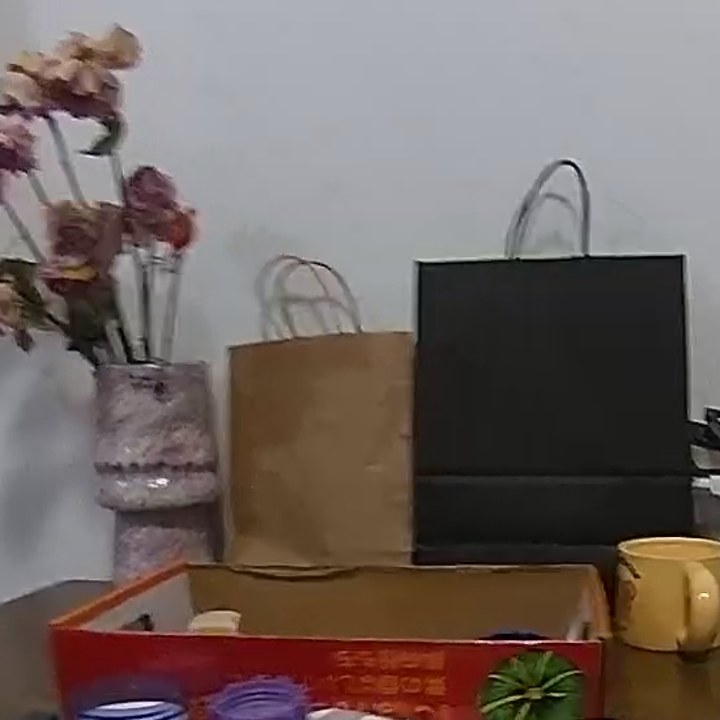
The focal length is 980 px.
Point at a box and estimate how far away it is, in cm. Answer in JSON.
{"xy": [382, 646], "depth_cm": 53.4}
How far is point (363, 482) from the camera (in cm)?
95.7
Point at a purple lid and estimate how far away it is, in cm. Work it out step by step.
Position in the image: (259, 710)
Edge pixels: (207, 713), (307, 713)
Apparent span = 307 - 207 = 100 px
Physical span ≈ 5.4 cm
Distance = focal length × physical span / apparent span = 980 × 5.4 / 100 = 52.9 cm
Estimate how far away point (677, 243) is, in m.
0.94
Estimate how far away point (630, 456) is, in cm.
86.0
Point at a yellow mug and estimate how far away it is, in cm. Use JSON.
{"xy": [672, 580], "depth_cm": 73.2}
